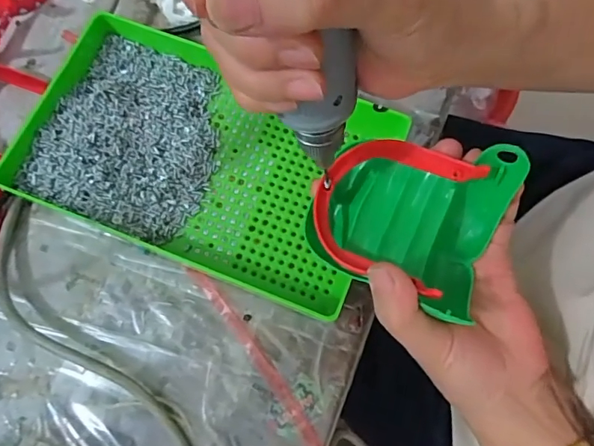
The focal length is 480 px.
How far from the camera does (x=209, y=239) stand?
0.324 metres

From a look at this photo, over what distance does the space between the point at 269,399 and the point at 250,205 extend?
12.7 cm

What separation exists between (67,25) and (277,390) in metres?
0.333

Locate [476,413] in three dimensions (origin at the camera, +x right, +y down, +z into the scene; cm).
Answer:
(9.8, 10.3, 25.9)

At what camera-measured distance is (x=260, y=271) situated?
317 mm

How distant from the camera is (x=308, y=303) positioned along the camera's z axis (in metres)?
0.311

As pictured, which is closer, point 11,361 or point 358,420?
point 11,361

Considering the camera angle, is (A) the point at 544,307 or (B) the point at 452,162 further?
(A) the point at 544,307

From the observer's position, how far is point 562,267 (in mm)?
305

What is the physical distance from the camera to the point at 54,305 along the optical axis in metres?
0.325

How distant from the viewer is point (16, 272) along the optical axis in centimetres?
33.1

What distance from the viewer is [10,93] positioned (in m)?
0.376

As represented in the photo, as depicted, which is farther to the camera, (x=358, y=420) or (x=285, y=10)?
(x=358, y=420)

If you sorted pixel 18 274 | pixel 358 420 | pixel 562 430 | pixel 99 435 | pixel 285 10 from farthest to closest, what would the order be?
1. pixel 358 420
2. pixel 18 274
3. pixel 99 435
4. pixel 562 430
5. pixel 285 10

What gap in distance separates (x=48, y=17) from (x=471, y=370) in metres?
0.414

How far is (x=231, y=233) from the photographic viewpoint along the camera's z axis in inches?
12.80

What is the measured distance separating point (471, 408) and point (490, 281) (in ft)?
0.227

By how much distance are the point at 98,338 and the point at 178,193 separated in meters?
0.109

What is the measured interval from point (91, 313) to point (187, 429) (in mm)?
100

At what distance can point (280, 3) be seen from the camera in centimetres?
12.2

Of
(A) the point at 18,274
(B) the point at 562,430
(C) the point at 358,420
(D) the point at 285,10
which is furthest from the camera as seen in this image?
(C) the point at 358,420

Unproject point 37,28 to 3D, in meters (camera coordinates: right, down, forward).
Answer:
(-0.214, -0.160, 0.396)

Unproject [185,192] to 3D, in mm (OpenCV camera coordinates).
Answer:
(-76, -21, 329)
